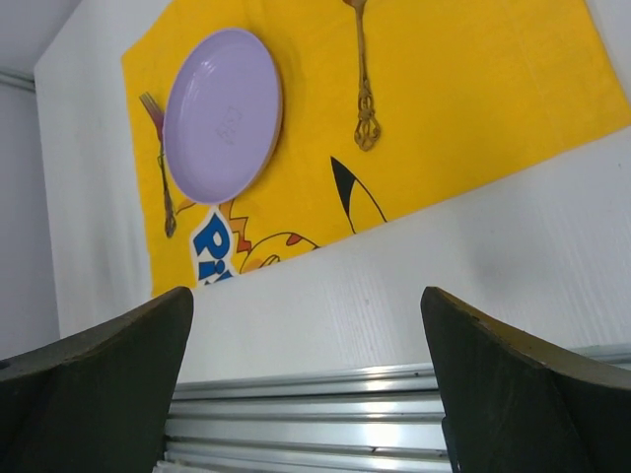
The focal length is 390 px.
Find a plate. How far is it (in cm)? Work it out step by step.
Location: (224, 107)
Endpoints: (204, 202), (242, 30)
Apparent size = √((242 - 204)² + (202 - 30)²) = 176 px
True size ≈ 19.7 cm
Depth = focal length · true size / apparent size = 390 · 19.7 / 176 = 43.7 cm
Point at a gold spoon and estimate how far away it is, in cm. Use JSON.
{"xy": [369, 130], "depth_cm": 35.0}
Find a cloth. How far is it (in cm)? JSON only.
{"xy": [489, 88], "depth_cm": 29.0}
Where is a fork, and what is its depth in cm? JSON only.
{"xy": [152, 107], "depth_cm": 55.6}
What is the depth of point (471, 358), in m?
0.103
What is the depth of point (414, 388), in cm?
32.8
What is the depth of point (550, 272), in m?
0.268
